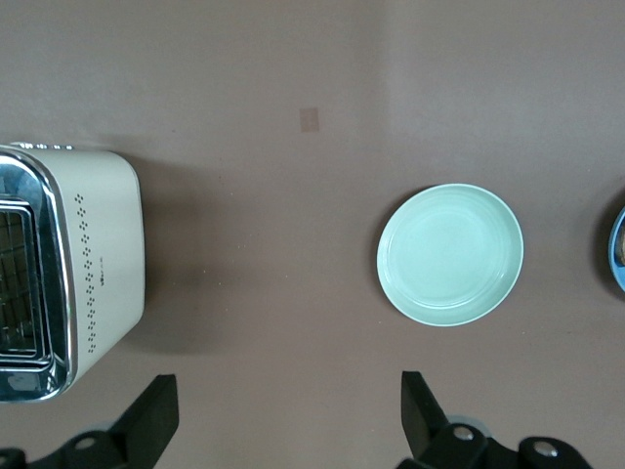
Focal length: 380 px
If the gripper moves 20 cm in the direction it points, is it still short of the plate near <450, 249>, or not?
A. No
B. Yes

B. Yes

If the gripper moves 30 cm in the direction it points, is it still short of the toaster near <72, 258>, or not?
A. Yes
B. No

B. No

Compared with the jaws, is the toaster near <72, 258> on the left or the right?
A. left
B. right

A. left

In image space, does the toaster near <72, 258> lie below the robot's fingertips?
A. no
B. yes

A. no

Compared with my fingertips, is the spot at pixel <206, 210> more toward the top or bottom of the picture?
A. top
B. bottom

A. top

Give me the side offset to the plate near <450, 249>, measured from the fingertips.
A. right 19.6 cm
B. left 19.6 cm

A. right 19.6 cm

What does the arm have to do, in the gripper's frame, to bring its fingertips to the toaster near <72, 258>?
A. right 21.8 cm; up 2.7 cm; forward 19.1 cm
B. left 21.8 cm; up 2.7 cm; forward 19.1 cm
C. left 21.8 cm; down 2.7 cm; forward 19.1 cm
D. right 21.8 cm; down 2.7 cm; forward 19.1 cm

B. left 21.8 cm; up 2.7 cm; forward 19.1 cm

